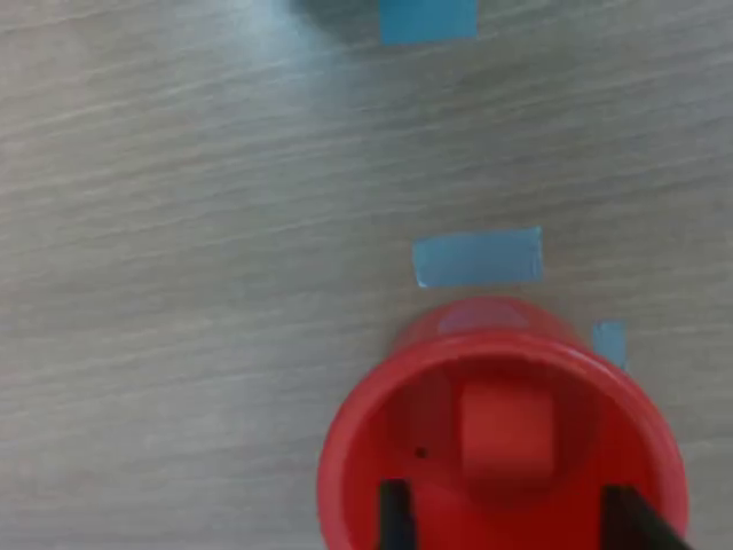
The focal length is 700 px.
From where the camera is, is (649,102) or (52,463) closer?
(649,102)

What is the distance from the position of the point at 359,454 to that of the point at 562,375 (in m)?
0.080

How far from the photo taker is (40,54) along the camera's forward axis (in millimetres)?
252

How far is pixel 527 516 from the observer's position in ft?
0.818

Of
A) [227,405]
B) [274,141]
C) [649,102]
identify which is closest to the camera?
[649,102]

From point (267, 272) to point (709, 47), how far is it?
0.164m

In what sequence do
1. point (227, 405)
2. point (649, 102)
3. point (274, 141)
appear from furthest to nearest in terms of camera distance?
point (227, 405) → point (274, 141) → point (649, 102)

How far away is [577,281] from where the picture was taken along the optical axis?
24.3 cm

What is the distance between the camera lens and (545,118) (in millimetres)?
233

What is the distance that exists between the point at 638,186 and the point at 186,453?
7.68 inches

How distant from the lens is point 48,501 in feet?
0.961

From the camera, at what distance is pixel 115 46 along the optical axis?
24.8cm

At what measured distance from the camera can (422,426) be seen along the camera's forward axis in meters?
0.257

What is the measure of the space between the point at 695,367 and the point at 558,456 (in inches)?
2.21

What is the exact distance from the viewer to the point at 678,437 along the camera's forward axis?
250 mm

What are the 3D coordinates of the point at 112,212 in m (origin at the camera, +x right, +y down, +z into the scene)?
(-0.094, -0.024, 0.261)

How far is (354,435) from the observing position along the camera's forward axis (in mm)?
187

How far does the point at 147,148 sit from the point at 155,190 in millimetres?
15

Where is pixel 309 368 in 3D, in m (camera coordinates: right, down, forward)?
(-0.021, 0.034, 0.264)

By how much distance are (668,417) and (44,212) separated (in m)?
0.239

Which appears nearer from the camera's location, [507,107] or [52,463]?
[507,107]

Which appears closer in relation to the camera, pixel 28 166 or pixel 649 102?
pixel 649 102

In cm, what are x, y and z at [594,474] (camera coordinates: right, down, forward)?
(7.7, 6.6, 23.5)
